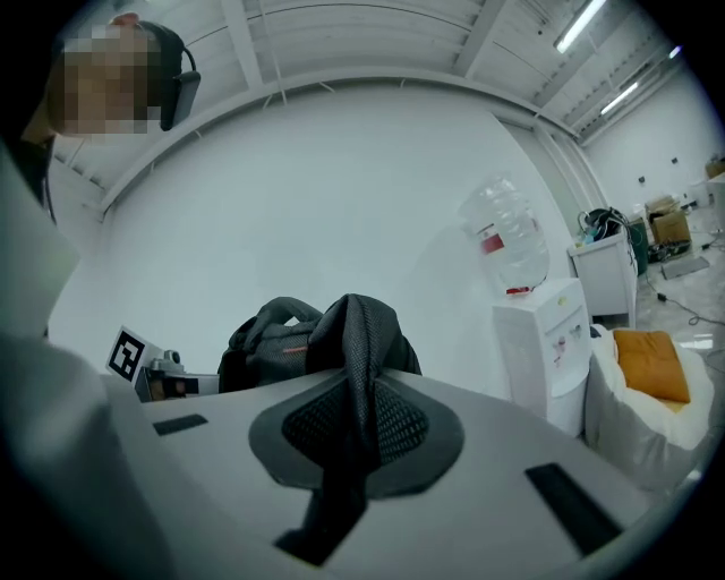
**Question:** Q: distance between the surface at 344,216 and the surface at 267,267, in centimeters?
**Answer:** Approx. 39.0 centimeters.

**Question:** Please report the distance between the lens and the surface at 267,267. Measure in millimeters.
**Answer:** Approx. 649 millimeters.

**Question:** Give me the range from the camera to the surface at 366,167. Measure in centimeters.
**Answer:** Approx. 74.4 centimeters.

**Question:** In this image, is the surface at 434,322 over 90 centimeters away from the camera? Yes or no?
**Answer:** No.

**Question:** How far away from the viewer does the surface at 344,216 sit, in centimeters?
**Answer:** Approx. 70.3 centimeters.

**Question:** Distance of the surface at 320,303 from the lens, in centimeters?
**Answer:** Approx. 65.1 centimeters.

